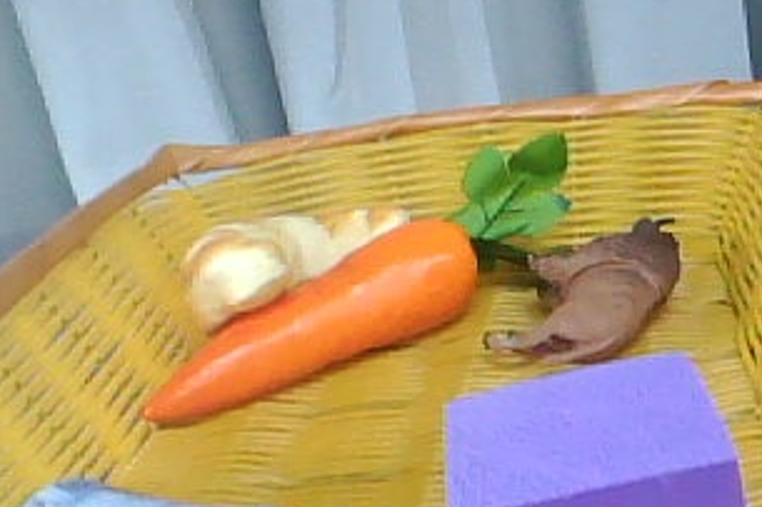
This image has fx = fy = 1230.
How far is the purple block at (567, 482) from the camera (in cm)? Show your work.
Real size ≈ 6.1 cm
Edges: (449, 499), (738, 458)
Size in the image = √((738 − 449)² + (499 − 458)²) = 292 px
Distance from the camera = focal length × real size / size in the image = 1230 × 6.1 / 292 = 25.7 cm
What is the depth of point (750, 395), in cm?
39.8
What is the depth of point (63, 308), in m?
0.431
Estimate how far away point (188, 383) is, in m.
0.434
